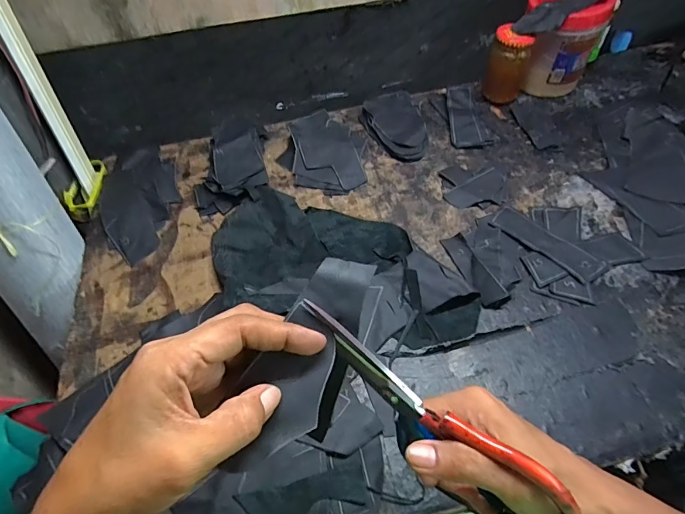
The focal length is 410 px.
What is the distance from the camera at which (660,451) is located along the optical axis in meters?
0.382

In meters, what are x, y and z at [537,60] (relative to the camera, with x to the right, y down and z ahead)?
(0.317, -0.319, 0.661)

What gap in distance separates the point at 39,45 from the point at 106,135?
159mm

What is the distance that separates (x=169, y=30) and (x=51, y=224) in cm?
34.1

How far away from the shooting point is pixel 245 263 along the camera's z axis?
0.533m

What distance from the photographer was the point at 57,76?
2.121 feet

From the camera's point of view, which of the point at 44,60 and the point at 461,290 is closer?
the point at 461,290

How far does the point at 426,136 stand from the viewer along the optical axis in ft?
2.156

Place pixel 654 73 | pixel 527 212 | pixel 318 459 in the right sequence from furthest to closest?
pixel 654 73 > pixel 527 212 > pixel 318 459

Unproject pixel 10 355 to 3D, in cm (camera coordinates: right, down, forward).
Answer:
(-53.2, 15.8, 65.2)

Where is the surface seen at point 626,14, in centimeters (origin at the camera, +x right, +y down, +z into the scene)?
(55.1, -47.0, 79.0)

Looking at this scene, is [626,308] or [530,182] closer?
[626,308]

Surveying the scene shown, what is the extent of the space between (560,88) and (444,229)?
37.4 centimetres

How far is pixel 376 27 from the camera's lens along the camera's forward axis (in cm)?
66.6

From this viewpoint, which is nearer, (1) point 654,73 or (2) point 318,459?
(2) point 318,459

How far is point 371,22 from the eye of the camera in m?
0.659

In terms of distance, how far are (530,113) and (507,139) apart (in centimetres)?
7.3

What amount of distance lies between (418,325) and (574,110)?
497 mm

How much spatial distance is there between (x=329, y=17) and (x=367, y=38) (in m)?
0.071

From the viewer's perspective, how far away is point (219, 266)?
20.66 inches

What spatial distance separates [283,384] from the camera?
218 mm

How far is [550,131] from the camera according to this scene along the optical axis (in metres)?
0.651

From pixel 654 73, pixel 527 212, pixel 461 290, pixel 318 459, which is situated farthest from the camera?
pixel 654 73
